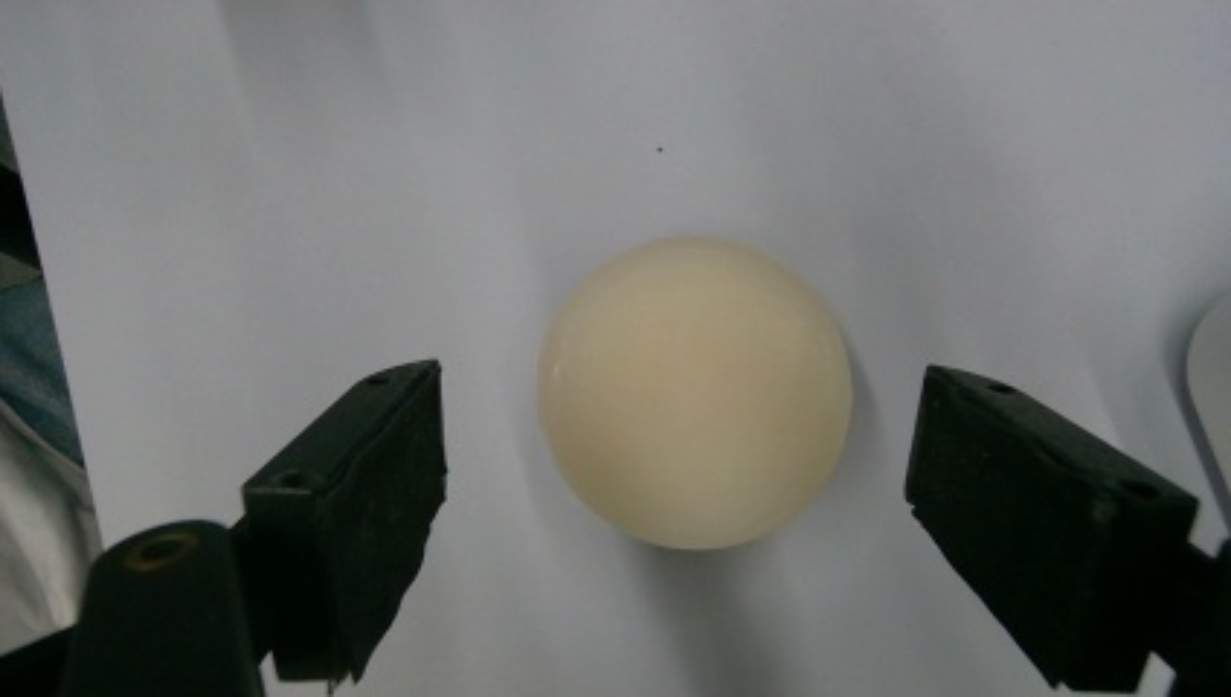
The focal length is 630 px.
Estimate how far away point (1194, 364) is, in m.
0.145
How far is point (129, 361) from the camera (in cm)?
17.4
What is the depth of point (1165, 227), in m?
0.159
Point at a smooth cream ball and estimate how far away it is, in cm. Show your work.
Location: (695, 370)
Edge pixels: (541, 393), (849, 393)
Size in pixels = 849 − 541 = 308 px
True size ≈ 6.3 cm
Depth = focal length × true size ÷ size in pixels = 630 × 6.3 ÷ 308 = 12.9 cm
